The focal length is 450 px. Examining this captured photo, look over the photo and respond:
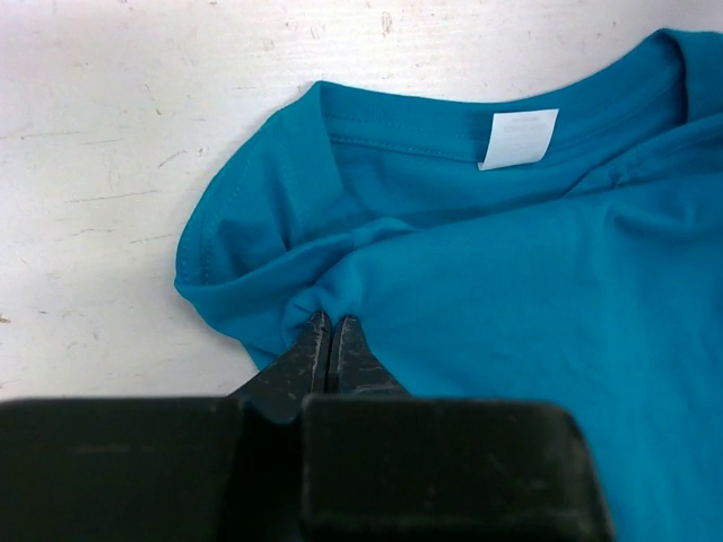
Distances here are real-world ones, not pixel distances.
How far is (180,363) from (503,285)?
120 mm

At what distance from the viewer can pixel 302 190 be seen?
149 millimetres

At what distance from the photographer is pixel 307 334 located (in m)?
0.121

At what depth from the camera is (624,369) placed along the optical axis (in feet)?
0.559

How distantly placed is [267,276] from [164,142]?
6.1 centimetres

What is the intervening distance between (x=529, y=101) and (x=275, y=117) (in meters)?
0.100

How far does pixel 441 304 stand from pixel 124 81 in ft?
0.438

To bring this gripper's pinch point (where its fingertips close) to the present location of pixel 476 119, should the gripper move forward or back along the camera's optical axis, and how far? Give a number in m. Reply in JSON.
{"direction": "forward", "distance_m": 0.020}

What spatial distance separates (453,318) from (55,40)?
16.4cm

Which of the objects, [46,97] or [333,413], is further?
[46,97]

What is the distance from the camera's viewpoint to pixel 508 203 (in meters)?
0.175

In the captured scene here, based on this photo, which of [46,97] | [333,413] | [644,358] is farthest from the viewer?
[644,358]

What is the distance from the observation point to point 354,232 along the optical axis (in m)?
0.152

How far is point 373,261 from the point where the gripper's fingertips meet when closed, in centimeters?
2.5

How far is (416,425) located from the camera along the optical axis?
0.111 ft

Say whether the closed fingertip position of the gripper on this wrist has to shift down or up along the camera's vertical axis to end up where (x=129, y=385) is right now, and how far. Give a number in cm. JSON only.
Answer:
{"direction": "down", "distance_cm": 2.2}

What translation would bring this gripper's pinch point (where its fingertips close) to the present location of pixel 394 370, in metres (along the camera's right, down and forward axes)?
(0.020, 0.017, 0.009)

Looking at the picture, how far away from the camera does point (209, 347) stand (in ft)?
0.528

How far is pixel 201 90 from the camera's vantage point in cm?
15.4

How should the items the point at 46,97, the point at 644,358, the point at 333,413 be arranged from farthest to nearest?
the point at 644,358, the point at 46,97, the point at 333,413

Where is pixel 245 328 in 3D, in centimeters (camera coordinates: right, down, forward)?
(-3.6, 1.8, 15.1)

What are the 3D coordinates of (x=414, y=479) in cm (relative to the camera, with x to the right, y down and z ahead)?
(0.4, 1.4, 3.1)

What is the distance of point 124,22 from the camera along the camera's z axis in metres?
0.148

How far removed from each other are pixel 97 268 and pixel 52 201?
1.03 inches

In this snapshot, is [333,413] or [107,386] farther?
[107,386]

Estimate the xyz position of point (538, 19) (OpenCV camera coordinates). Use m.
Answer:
(0.075, -0.103, 0.176)
